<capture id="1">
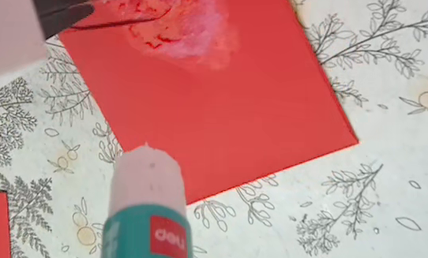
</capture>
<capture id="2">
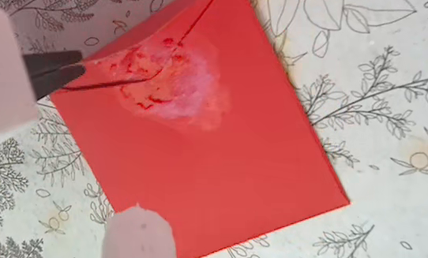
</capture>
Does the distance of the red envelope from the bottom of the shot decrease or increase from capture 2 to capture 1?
increase
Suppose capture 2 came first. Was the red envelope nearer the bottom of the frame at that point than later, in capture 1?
yes
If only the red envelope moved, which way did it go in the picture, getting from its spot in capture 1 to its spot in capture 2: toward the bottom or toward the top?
toward the bottom
